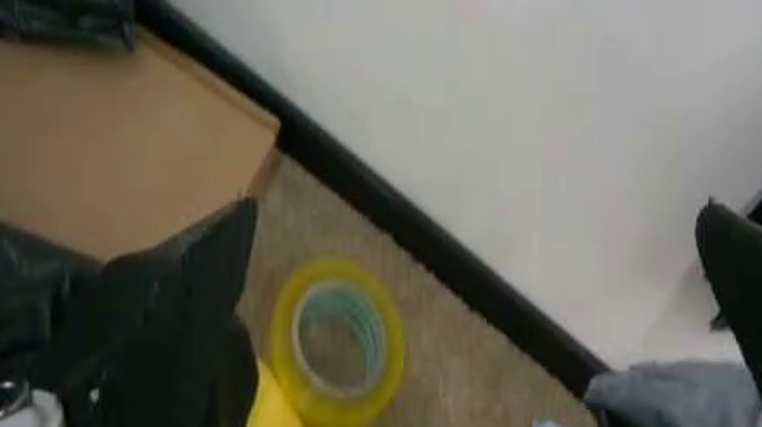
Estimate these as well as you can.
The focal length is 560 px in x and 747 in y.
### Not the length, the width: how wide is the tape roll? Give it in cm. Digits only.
11.8

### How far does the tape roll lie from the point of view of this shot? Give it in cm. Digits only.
52.1

